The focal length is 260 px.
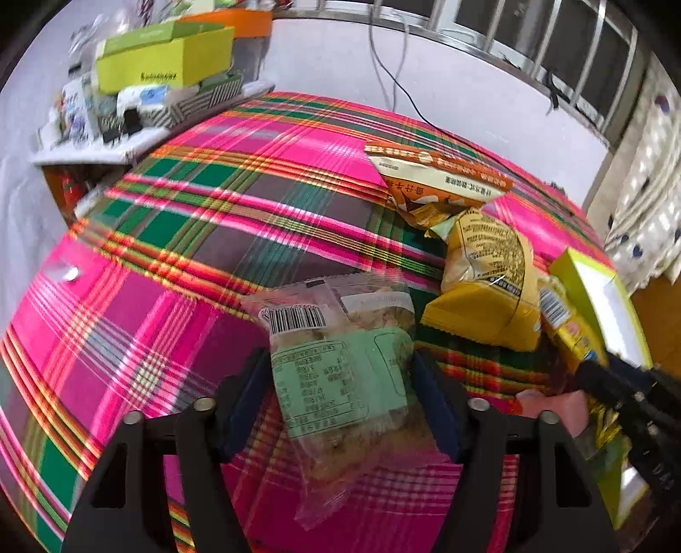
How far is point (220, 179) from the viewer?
20.4 cm

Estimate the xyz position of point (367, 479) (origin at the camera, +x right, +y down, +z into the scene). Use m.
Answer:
(0.013, 0.089, 0.096)

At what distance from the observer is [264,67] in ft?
1.692

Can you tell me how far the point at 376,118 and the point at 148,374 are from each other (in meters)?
0.463

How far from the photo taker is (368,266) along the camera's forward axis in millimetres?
170

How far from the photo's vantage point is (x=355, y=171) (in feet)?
0.795

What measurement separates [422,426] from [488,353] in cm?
8.1

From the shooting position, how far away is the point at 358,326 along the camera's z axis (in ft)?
0.350

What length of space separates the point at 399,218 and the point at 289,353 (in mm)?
155

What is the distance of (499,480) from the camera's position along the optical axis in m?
0.041

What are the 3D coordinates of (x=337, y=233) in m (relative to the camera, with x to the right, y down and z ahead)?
(-0.001, -0.037, 0.184)

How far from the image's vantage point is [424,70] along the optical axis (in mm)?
448

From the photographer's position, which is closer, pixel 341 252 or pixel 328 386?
pixel 328 386

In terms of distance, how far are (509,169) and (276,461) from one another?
540mm

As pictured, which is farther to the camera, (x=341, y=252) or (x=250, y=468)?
(x=341, y=252)

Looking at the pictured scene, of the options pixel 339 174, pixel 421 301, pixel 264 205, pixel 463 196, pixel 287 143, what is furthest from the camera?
pixel 287 143

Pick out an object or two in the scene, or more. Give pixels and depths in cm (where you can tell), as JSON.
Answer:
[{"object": "green label", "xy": [341, 366], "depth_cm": 9.5}, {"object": "orange-white bag", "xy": [434, 183], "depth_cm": 14.0}, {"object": "curtain", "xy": [651, 192]}]

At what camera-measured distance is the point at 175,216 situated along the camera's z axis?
0.559 feet
